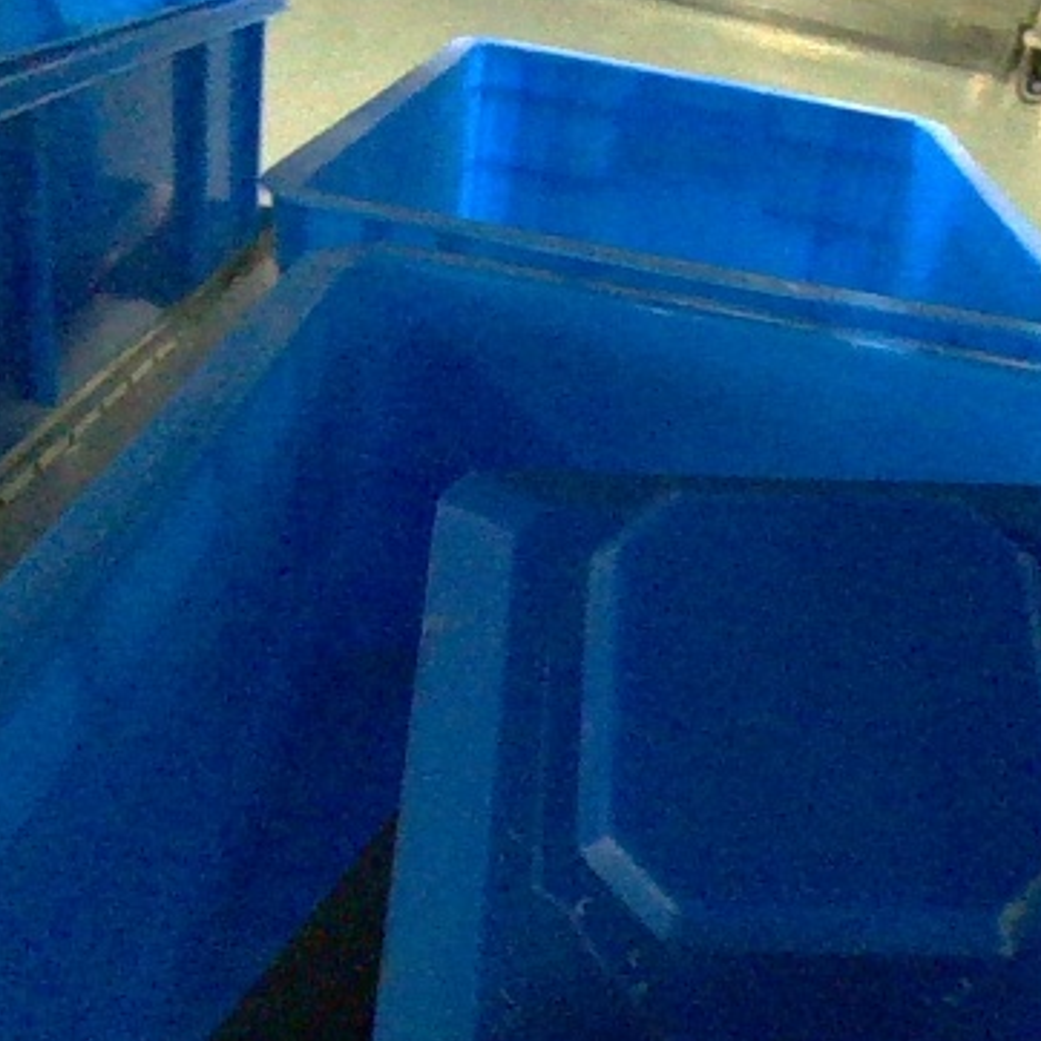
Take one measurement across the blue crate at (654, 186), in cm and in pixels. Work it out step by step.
Physical size: about 32.8 cm
Opposite edges: (311, 142), (1038, 236)
Apparent size = sqrt((1038 - 311)^2 + (236 - 142)^2) = 733 px
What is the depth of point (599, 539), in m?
0.07
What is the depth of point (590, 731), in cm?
6.5
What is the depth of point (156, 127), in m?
0.61
